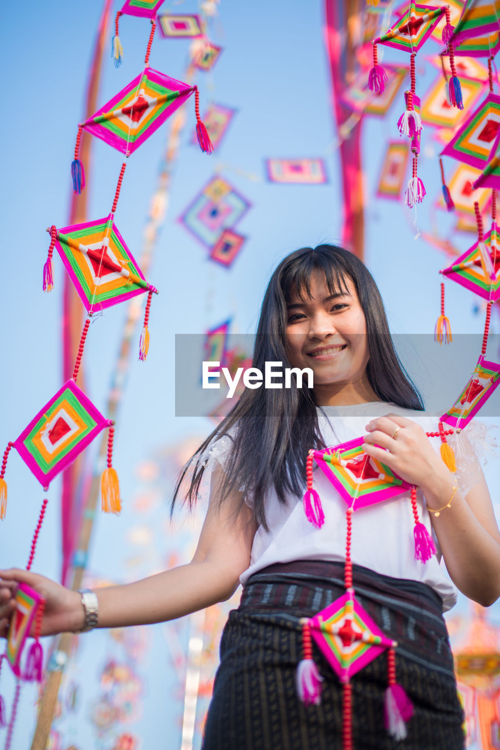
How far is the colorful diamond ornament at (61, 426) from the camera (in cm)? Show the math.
Edge pixels: (90, 400), (27, 465)
Actual size ≈ 15.1 cm
Apparent size = sqrt((90 - 27)^2 + (465 - 400)^2) = 91 px
Focal length ≈ 640 px
Distance from the camera = focal length * actual size / apparent size = 640 * 15.1 / 91 = 106.2 cm
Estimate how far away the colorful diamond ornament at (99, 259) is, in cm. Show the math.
Edge pixels: (81, 223), (121, 302)
Actual size ≈ 16.3 cm
Apparent size = sqrt((121 - 81)^2 + (302 - 223)^2) = 89 px
Distance from the camera = focal length * actual size / apparent size = 640 * 16.3 / 89 = 117.2 cm
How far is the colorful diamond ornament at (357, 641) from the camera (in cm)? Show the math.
Edge pixels: (327, 605), (370, 663)
Actual size ≈ 9.2 cm
Apparent size = sqrt((370 - 327)^2 + (663 - 605)^2) = 72 px
Distance from the camera = focal length * actual size / apparent size = 640 * 9.2 / 72 = 81.8 cm
